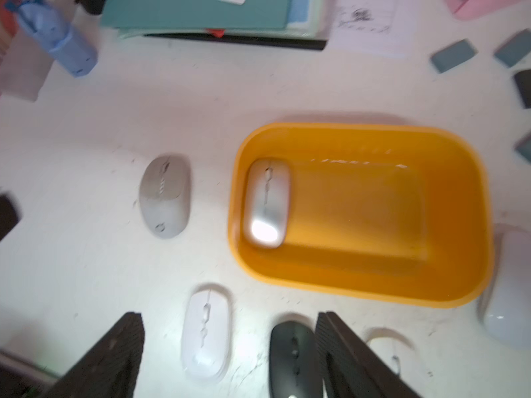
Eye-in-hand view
Input: Current distance from fingertips to the white mouse located at 206,324 (mm)?
Output: About 208mm straight-line.
Input: gap between jaw tips and the silver mouse located at 265,216 (mm)?
Output: Looks like 192mm.
Input: The grey mouse located at 164,189 within 100mm of the fingers' ends? True or false?
Output: False
